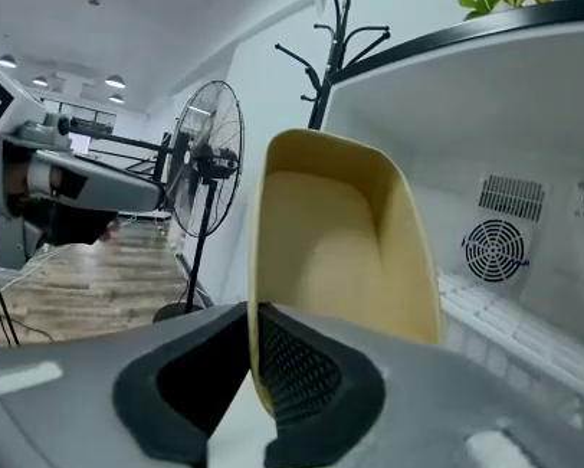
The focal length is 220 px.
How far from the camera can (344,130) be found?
0.29 metres

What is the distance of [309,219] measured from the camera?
0.17 metres

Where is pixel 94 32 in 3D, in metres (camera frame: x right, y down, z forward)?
(-3.323, -3.424, 1.799)

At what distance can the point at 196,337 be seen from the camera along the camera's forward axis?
0.07 metres

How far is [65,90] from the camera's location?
88.60 inches

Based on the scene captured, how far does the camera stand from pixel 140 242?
2073 millimetres

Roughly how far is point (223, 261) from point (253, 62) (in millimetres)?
1439

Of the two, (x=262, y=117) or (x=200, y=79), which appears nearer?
(x=262, y=117)

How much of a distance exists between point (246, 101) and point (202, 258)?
122.7 cm

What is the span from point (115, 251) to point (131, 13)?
377.2cm

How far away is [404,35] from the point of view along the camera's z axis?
0.58 m

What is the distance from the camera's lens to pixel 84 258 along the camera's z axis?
1421mm

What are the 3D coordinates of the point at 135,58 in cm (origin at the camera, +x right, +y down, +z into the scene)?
(-275.6, -315.1, 252.4)

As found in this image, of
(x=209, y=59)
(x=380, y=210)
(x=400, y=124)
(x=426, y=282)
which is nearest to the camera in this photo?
(x=426, y=282)

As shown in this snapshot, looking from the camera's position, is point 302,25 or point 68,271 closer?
point 302,25

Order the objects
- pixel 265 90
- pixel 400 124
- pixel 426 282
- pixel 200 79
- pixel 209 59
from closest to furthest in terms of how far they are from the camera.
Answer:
1. pixel 426 282
2. pixel 400 124
3. pixel 265 90
4. pixel 209 59
5. pixel 200 79

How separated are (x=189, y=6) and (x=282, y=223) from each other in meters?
4.05

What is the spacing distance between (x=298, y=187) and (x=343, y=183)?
1.58 inches

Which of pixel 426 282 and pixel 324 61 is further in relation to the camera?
pixel 324 61

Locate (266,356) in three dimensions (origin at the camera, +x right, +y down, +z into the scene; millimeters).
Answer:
(-11, 60, 102)

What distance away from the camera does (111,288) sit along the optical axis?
1300 mm

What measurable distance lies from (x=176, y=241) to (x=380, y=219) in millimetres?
2338

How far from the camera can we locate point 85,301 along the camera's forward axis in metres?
1.07
